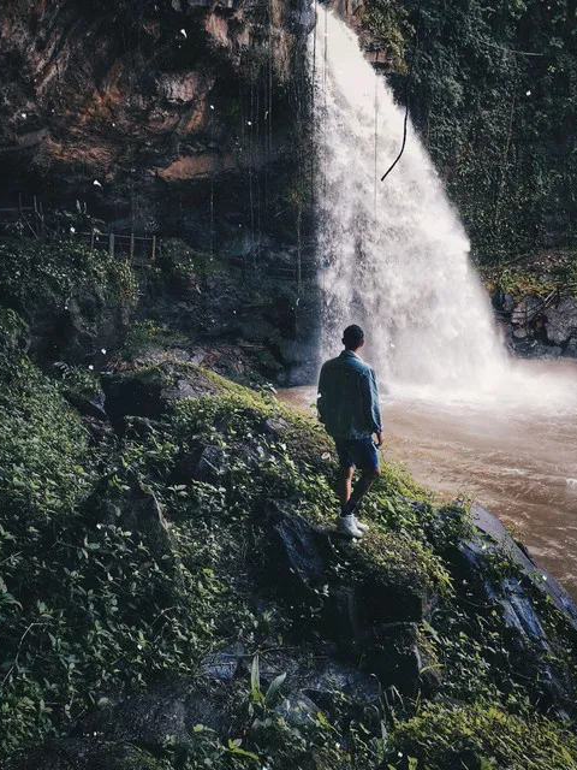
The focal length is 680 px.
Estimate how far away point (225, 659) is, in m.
4.00
